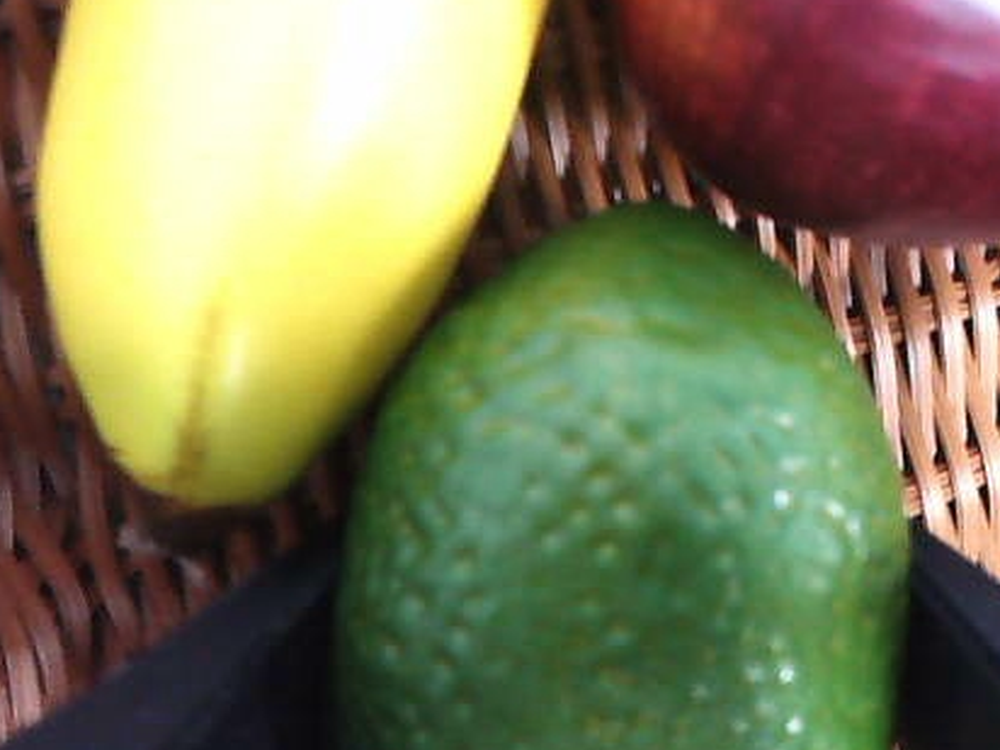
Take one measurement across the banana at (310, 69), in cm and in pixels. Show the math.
Physical size ≈ 4.2 cm
Edge pixels: (72, 0), (508, 127)
Size in the image = √((508 − 72)² + (127 − 0)²) = 454 px
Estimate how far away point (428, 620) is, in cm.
8.6
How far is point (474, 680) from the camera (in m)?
0.085
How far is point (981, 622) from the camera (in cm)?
9.4
